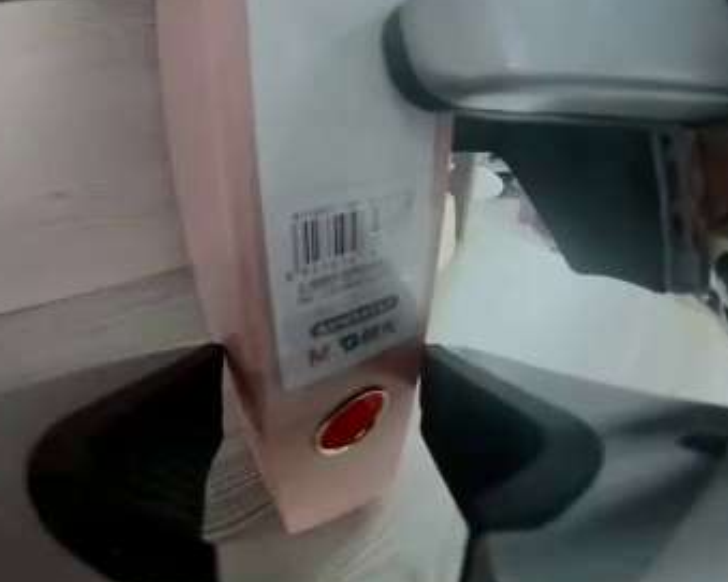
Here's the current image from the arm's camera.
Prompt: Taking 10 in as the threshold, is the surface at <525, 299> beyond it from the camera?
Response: Yes

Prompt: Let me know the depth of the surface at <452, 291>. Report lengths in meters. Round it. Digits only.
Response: 0.33

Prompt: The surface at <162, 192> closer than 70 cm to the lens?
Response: Yes

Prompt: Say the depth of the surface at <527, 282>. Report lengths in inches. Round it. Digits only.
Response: 14

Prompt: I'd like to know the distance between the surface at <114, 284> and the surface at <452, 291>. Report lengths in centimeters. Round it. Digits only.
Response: 34

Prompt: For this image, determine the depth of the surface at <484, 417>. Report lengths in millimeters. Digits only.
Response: 76

